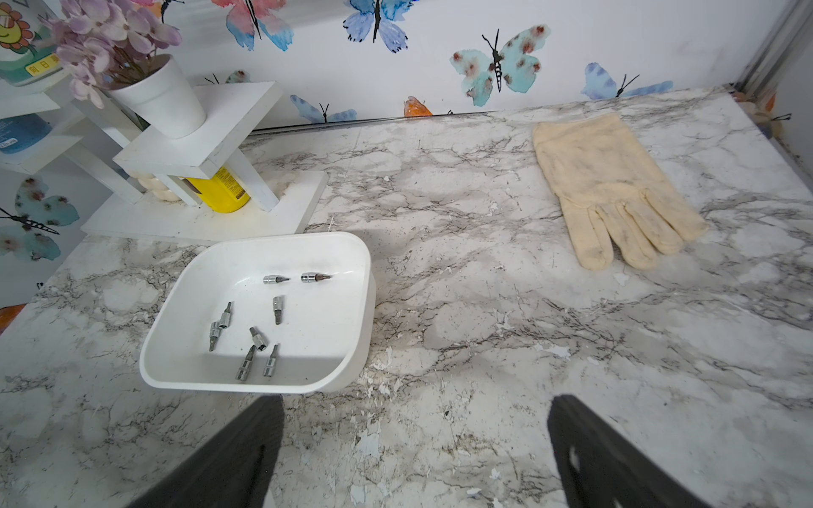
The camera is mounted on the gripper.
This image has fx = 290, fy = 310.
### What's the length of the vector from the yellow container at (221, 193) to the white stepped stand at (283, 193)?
8.7 cm

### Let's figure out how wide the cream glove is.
13.7 cm

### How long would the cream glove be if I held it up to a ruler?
23.1 cm

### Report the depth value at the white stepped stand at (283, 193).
47.0 cm

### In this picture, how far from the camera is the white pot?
28.6 cm

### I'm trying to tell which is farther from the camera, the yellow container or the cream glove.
The yellow container

